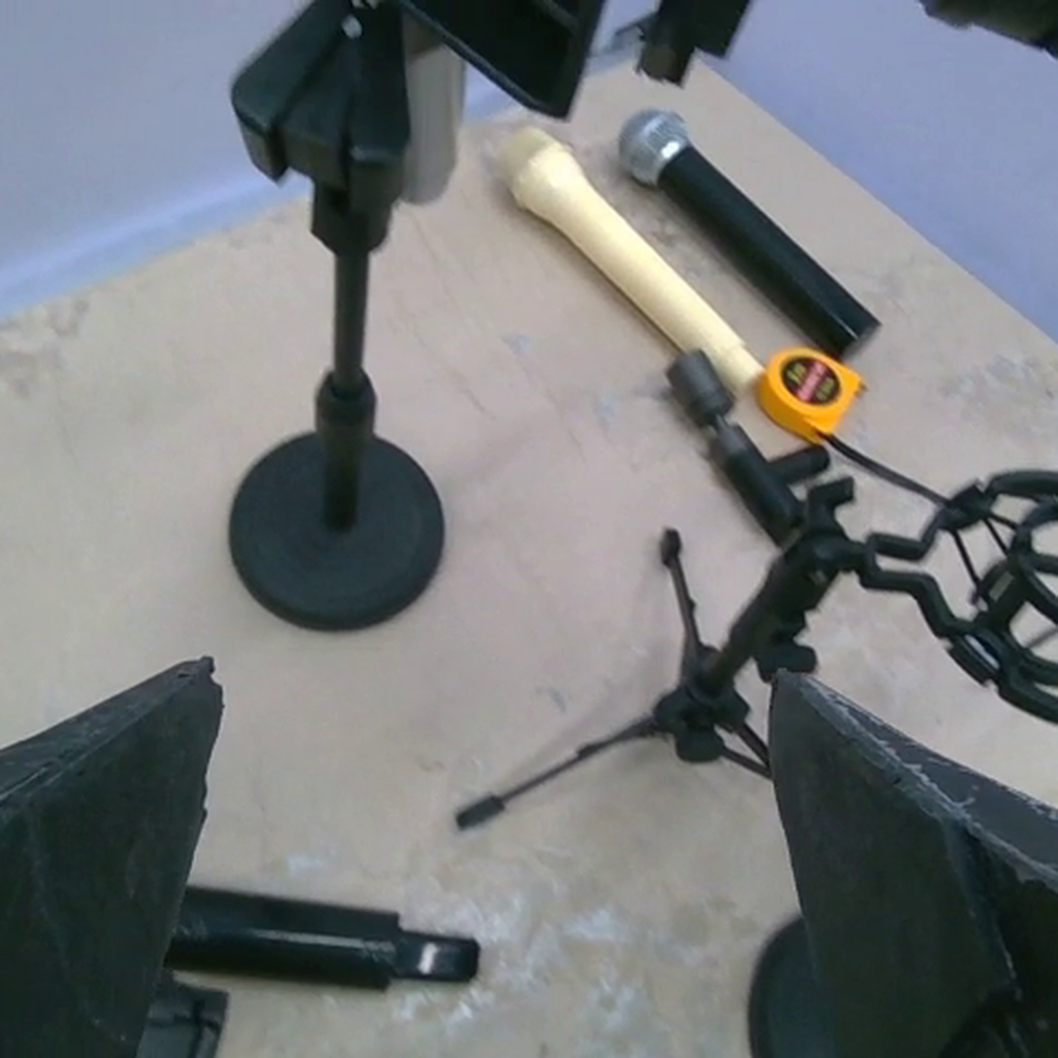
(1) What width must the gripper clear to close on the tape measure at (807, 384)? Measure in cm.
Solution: 5.6
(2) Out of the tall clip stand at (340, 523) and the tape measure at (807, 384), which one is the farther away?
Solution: tape measure
